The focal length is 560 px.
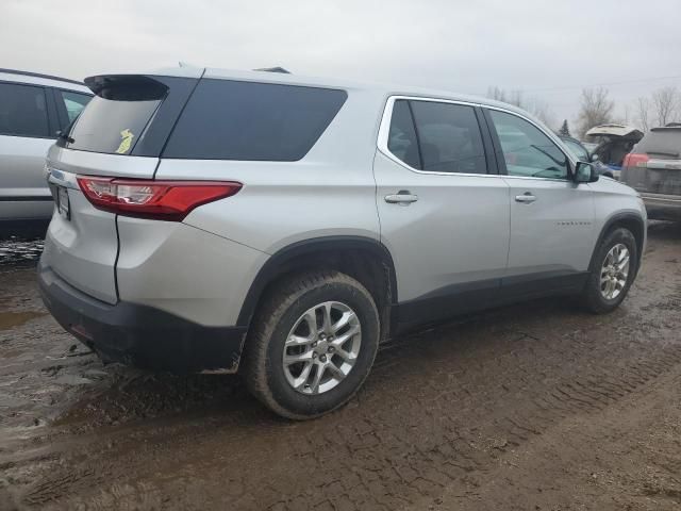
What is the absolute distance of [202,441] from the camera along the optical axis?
2.79 meters

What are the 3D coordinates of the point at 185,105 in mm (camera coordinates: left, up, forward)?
(711, 687, 2596)

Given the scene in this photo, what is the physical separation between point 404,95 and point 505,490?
7.35 ft

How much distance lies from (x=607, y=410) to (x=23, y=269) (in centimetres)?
536

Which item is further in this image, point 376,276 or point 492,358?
point 492,358

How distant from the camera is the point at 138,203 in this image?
95.4 inches

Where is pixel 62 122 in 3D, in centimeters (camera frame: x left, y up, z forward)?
(281, 134, 570)

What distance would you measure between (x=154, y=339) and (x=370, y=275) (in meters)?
1.26

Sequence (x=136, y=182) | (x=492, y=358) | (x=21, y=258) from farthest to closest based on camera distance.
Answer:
(x=21, y=258), (x=492, y=358), (x=136, y=182)

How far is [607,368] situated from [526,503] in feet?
5.81

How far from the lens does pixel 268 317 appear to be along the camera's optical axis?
2.76m

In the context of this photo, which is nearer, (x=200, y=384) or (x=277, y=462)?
(x=277, y=462)

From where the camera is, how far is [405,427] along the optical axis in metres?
2.97

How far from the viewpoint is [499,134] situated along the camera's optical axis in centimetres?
395

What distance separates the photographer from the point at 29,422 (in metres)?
2.87

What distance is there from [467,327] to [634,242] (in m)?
1.88

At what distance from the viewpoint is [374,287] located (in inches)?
128

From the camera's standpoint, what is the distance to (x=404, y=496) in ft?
7.95

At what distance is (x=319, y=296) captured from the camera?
288 cm

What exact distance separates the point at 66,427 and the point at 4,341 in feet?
4.74

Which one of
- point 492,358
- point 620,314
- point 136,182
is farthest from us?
point 620,314

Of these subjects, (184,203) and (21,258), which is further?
(21,258)

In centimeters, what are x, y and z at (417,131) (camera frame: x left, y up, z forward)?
(-47, 75, 343)
